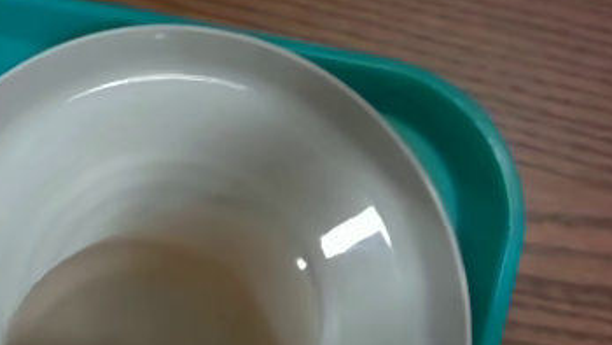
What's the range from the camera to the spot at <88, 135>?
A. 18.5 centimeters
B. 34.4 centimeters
A
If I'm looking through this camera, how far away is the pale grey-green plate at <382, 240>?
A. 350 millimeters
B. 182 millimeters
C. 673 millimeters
B
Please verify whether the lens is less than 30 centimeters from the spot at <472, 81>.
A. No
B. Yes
B
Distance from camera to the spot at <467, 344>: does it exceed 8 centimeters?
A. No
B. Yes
B
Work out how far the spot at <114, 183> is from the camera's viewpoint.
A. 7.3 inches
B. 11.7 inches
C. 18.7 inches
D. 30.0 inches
A
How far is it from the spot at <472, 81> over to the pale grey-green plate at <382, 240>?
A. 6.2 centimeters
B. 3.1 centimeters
A
